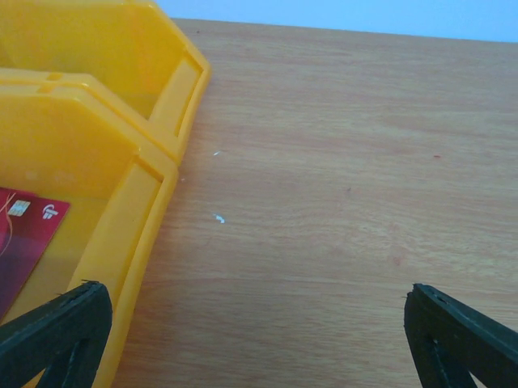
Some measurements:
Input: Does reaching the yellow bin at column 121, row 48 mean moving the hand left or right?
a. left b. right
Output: a
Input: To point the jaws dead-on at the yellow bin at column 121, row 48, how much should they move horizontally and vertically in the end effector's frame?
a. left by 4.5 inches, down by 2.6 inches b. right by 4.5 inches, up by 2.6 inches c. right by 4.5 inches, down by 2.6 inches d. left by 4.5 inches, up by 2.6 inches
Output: d
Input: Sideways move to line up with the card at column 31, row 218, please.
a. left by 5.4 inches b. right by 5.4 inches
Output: a
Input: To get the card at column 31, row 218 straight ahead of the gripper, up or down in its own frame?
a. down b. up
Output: a
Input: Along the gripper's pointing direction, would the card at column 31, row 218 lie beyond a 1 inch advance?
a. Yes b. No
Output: a
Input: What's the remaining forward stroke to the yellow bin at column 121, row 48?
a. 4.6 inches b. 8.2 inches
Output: b
